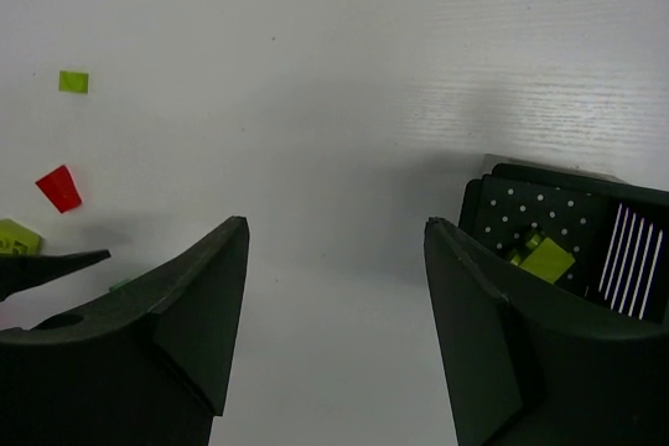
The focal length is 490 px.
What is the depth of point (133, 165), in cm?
37.1
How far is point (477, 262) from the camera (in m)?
0.103
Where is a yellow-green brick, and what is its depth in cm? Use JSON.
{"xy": [72, 81], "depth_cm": 37.0}
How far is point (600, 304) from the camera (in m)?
0.256
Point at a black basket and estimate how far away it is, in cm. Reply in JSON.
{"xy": [631, 238], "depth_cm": 23.4}
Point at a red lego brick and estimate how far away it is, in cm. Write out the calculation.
Position in the image: (56, 185)
Opposite edges: (50, 174), (72, 208)
Size in pixels = sqrt((72 - 50)^2 + (208 - 174)^2) = 40 px
True size: about 3.1 cm
Depth = focal length * true size / size in pixels = 490 * 3.1 / 40 = 38.0 cm
